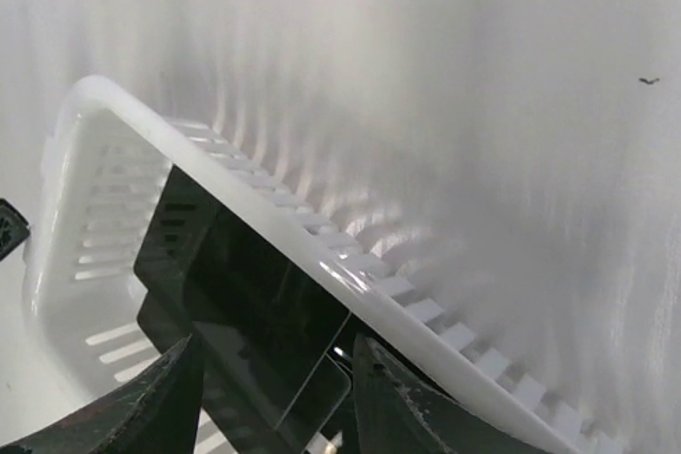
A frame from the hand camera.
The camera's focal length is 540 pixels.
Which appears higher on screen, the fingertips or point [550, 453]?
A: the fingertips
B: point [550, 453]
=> A
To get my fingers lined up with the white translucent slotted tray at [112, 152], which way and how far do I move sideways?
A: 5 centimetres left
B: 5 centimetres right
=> A
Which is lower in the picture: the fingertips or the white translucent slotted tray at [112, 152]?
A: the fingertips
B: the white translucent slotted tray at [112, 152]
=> A
